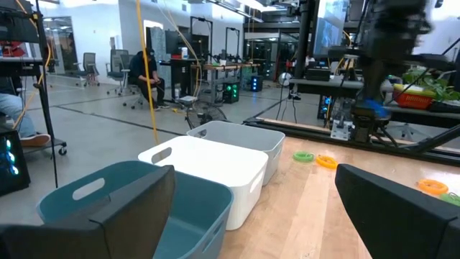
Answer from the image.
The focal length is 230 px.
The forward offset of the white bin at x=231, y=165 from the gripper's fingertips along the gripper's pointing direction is 30.5 cm.
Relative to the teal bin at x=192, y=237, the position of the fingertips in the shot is higher.
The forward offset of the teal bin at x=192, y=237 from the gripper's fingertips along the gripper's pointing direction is 15.5 cm.
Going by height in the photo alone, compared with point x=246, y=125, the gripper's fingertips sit lower.
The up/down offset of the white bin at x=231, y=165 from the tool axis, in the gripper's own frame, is 15.8 cm down.
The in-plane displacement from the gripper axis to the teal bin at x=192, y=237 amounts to 6.5 cm left and 19.0 cm down.
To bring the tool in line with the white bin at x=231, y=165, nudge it left.
